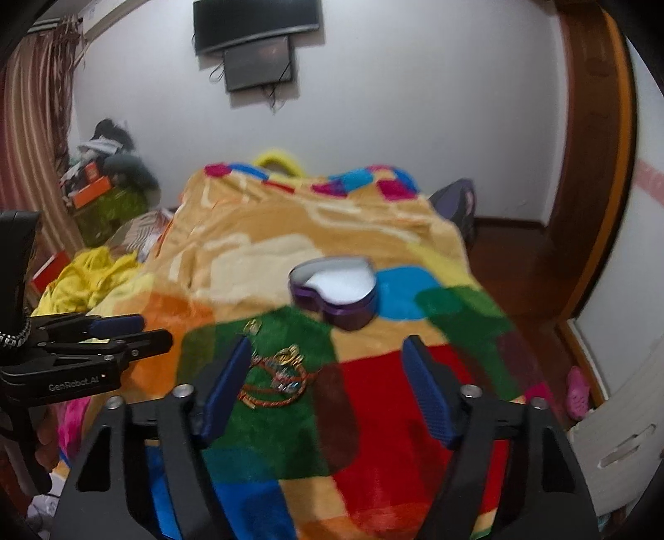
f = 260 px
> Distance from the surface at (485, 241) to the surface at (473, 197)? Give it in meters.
about 0.378 m
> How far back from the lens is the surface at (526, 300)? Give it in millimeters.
about 1016 mm
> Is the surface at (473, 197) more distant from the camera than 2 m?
nope
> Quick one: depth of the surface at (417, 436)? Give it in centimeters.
about 14.9 cm
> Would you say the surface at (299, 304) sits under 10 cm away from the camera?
nope
